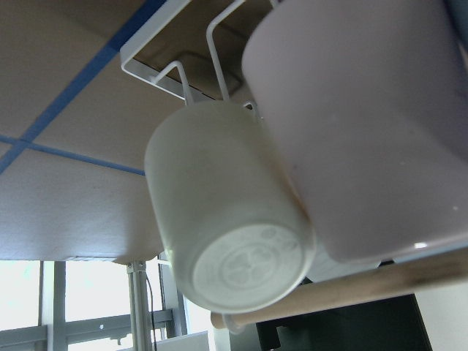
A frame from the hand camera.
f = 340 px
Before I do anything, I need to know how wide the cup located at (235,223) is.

2.2 inches or so.

